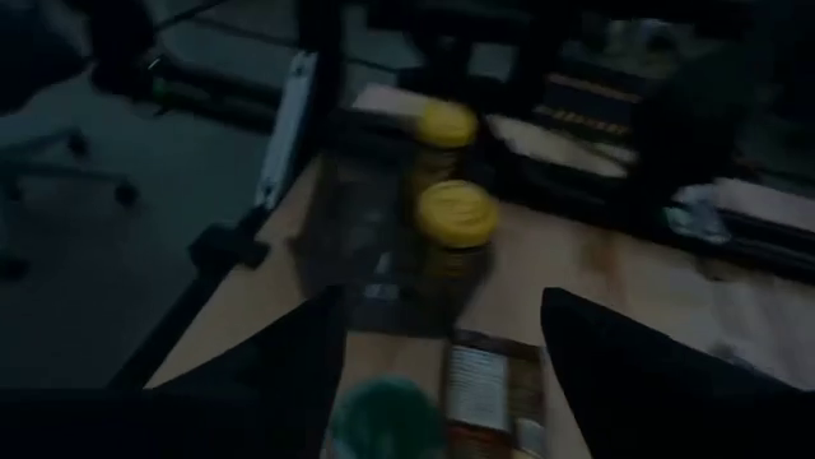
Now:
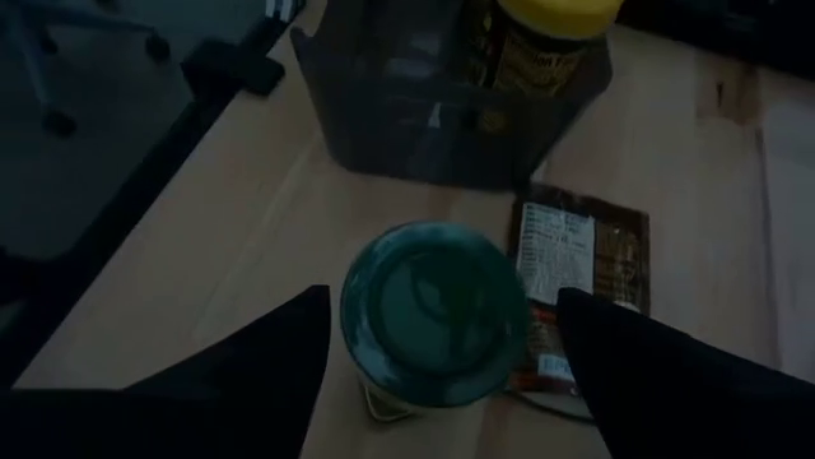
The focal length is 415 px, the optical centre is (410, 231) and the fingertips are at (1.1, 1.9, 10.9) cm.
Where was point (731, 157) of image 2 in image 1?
[601, 302]
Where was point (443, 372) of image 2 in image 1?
out of view
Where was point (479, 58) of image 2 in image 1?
[411, 252]
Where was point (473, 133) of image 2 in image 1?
[411, 301]
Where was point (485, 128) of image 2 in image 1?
[421, 296]
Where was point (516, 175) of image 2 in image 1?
[446, 325]
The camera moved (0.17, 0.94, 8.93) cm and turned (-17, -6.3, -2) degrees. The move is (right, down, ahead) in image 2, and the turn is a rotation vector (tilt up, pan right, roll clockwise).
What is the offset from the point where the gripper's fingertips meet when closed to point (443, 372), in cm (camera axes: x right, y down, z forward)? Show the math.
Match in image 1: out of view, so can't triangulate
Depth: about 9.1 cm
Right of the camera = (x - centre x) * depth / focal length = (443 - 410) * 9.1 / 415 = 0.7 cm
Down from the camera = (y - centre y) * depth / focal length = (372 - 231) * 9.1 / 415 = 3.1 cm
From the fingertips = (right, down, depth) - fingertips = (0.7, 3.1, 9.1) - (1.1, 1.9, 10.9) = (-0.4, 1.2, -1.8) cm
Between the fingers? yes
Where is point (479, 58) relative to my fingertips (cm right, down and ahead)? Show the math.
Match in image 1: (411, 252)
Lens distortion: small
Corrected for the turn = (411, 252) rotated by (17, 6.3, 2) degrees = (459, 127)
Shift in y = 127 - 58 = 69 px
Pixels from centre = 127 - 231 = -104 px
Depth = (focal length * move down - pixels from centre * move ahead) / shift = (415 * 0.94 - (-104) * 8.93) / 69 = (390.1 - (-928.72)) / 69 = 1318.82 / 69 = 19.1 cm
Right of the camera = (x - centre x) * depth / focal length = (479 - 410) * 19.1 / 415 = 3.2 cm
Down from the camera = (y - centre y) * depth / focal length = (58 - 231) * 19.1 / 415 = -8.0 cm
From the fingertips = (right, down, depth) - fingertips = (3.2, -8.0, 19.1) - (1.1, 1.9, 10.9) = (2.1, -9.9, 8.2) cm
Between the fingers? no
